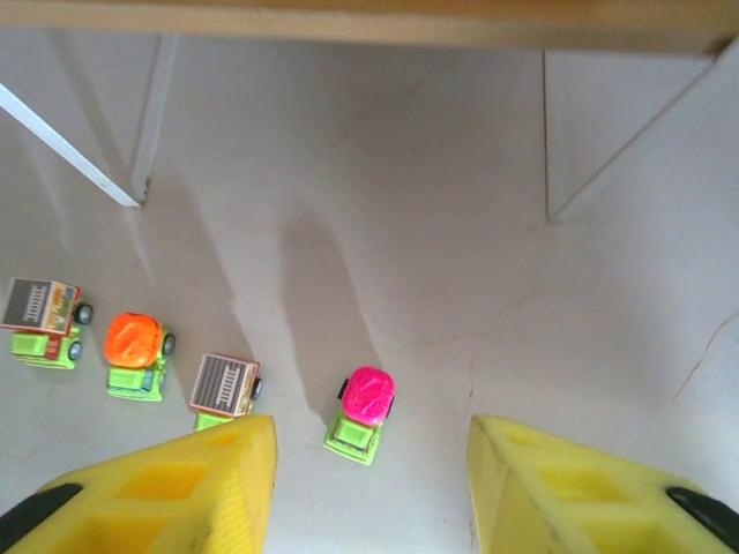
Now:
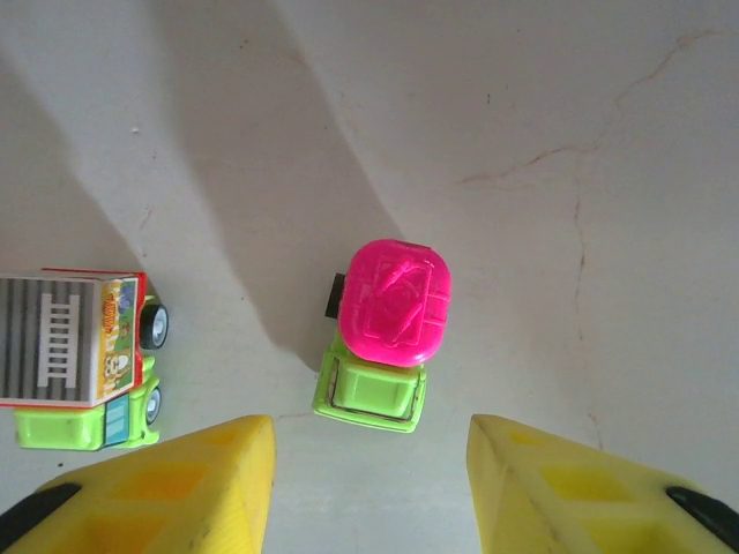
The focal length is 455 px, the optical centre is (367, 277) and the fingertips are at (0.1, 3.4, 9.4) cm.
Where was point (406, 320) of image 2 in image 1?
[370, 403]
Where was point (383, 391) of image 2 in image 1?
[356, 433]
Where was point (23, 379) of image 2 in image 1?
[210, 398]
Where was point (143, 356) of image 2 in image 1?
[250, 401]
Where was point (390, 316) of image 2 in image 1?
[364, 400]
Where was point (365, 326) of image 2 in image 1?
[353, 402]
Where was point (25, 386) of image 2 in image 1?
[210, 402]
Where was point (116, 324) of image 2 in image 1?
[247, 384]
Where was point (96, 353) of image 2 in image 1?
[240, 395]
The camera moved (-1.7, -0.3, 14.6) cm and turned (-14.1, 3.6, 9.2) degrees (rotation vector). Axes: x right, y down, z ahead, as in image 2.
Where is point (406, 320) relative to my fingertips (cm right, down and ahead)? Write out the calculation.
In image 1: (370, 403)
Lens distortion: small
With the camera's turn undone = (370, 403) rotated by (14.1, -3.6, -9.2) degrees = (352, 289)
Parallax in x = 352 - 406 = -54 px
Pixels from centre = 352 - 367 = -15 px
Depth = (focal length * move right - pixels from centre * move ahead) / parallax = (455 * (-1.7) - (-15) * 14.6) / (-54) = (-773.5 - (-219)) / (-54) = -554.5 / (-54) = 10.3 cm
Right of the camera = (x - centre x) * depth / focal length = (406 - 367) * 10.3 / 455 = 0.9 cm
Down from the camera = (y - centre y) * depth / focal length = (320 - 277) * 10.3 / 455 = 1.0 cm
From the fingertips = (right, down, depth) - fingertips = (0.9, 1.0, 10.3) - (0.1, 3.4, 9.4) = (0.8, -2.4, 0.9) cm
If I closed now, would that point be between the fingertips? no
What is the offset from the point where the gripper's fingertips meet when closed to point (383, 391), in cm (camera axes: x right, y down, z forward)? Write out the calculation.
In image 1: (356, 433)
Lens distortion: small
With the camera's turn undone = (356, 433) rotated by (14.1, -3.6, -9.2) degrees = (344, 318)
Parallax in y = 318 - 391 = -73 px
Pixels from centre = 318 - 277 = 41 px
Depth = (focal length * move down - pixels from centre * move ahead) / parallax = (455 * (-0.3) - 41 * 14.6) / (-73) = (-136.5 - 598.6) / (-73) = -735.1 / (-73) = 10.1 cm
Right of the camera = (x - centre x) * depth / focal length = (383 - 367) * 10.1 / 455 = 0.4 cm
Down from the camera = (y - centre y) * depth / focal length = (391 - 277) * 10.1 / 455 = 2.5 cm
From the fingertips = (right, down, depth) - fingertips = (0.4, 2.5, 10.1) - (0.1, 3.4, 9.4) = (0.3, -0.9, 0.7) cm
If I closed now, would that point be between the fingertips? maybe
